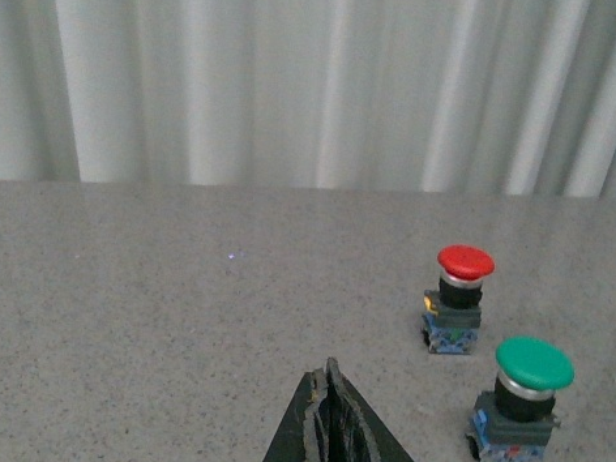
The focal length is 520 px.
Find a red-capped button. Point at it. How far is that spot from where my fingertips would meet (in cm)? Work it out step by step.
Where the fingertips would meet: at (312, 382), depth ~ 10.2 cm
Red-capped button: at (463, 261), depth ~ 35.9 cm
Forward = object depth - fingertip depth = 35.9 - 10.2 = 25.7 cm
Right of the fingertips ~ 12.7 cm
Down from the fingertips ~ -2.9 cm
Distance = sqrt(forward**2 + right**2 + down**2) = sqrt(25.7**2 + 12.7**2 + (-2.9)**2) = 28.8 cm
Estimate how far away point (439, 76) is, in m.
0.618
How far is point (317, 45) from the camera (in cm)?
60.3
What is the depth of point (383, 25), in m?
0.601
